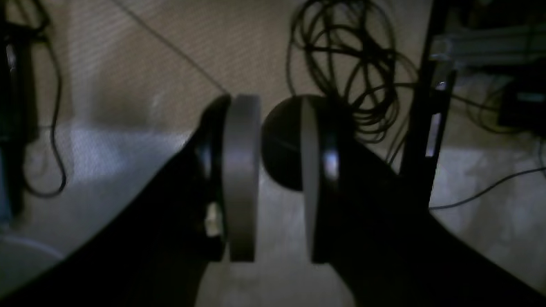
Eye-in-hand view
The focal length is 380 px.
[request] If I'm looking through this camera, how far away is the surface at (97, 113)?
[reply] 72.4 cm
[request] Distance of the surface at (219, 292) from the lens?
[reply] 85.7 cm
[request] Report the depth value at the surface at (146, 108).
[reply] 74.5 cm
[request] If I'm looking through this camera, how far away is the surface at (340, 56)?
[reply] 81.7 cm
[request] From this vantage point, how far off is the surface at (134, 57)?
[reply] 72.1 cm
[request] Can you measure the surface at (219, 292) to the surface at (146, 108)?
[reply] 43.6 cm
